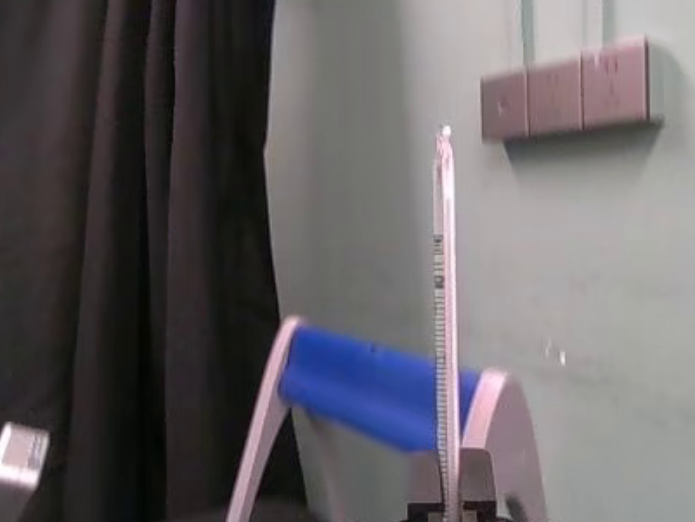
I'd like to know which is nearer the camera: the spot at x=394, y=233 or the spot at x=598, y=243.
=> The spot at x=598, y=243
Distance of the spot at x=347, y=321 from the lens? I need it in millimeters.
=> 1290 mm
How far does the camera sit from the spot at x=198, y=339? I need it in millimeters.
=> 1056 mm
Estimate the real-world distance between the spot at x=19, y=205 and the spot at x=394, y=233. I need it in millimeters.
=> 650 mm
whether the spot at x=434, y=104 is farther from the viewer than the spot at x=19, y=205
Write 1 for yes and 0 for no.
=> 0
